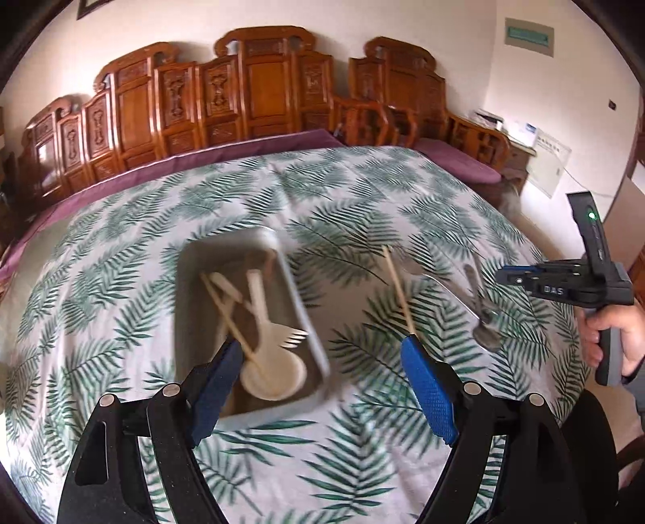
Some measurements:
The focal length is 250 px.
**Check whether the distance from the camera to point (421, 341) is below 0.5 m. Return a boolean.**
True

**Check whether the distance from the camera to point (384, 396) is below 0.1 m. Return a boolean.**
False

**Check whether the distance from the camera to point (248, 96) is below 0.6 m. Return a boolean.**
False

**Check whether the distance from the camera to point (214, 319) is below 0.38 m. Return a boolean.**
True

**Check whether the distance from the camera to point (365, 379) is below 0.1 m. Return a boolean.**
False

